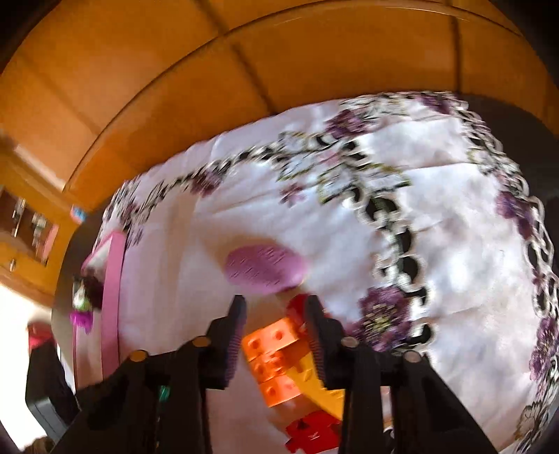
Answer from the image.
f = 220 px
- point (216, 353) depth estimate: 7.2 cm.
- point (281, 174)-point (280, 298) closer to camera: Point (280, 298).
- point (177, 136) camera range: 39.6 cm.
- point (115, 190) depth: 55.1 cm.
